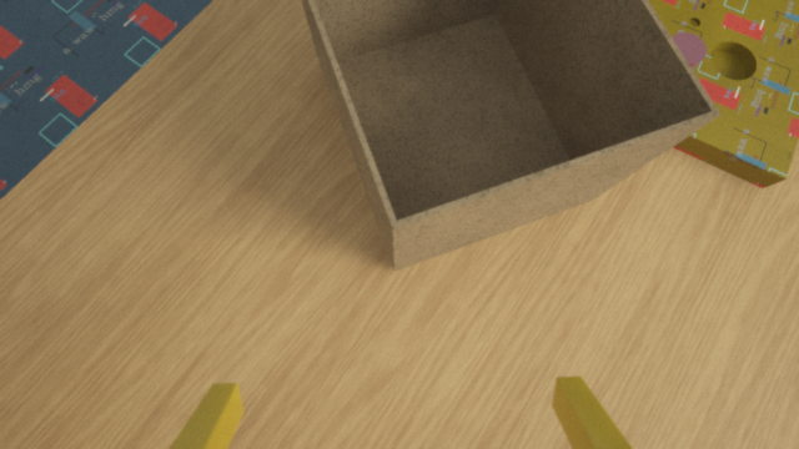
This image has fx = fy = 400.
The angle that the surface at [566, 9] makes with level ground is 90°.
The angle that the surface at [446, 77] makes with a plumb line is 90°.
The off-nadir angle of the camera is 15°.
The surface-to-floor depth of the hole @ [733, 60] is 0.012 m.
